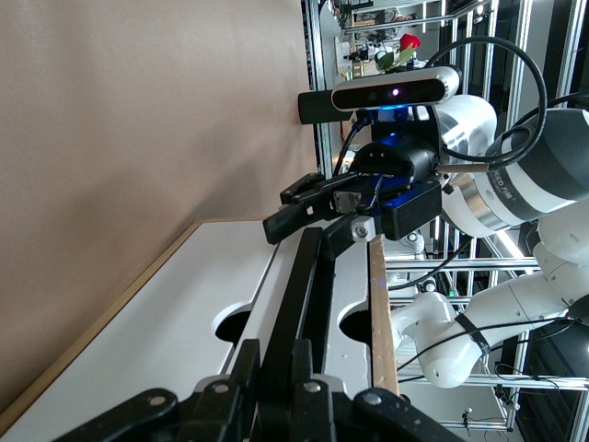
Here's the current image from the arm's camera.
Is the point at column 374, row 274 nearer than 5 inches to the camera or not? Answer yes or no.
no

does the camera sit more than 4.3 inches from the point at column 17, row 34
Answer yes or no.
yes

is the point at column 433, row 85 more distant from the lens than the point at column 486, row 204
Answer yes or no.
no

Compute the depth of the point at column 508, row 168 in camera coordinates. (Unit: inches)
Close to 13.6 inches.

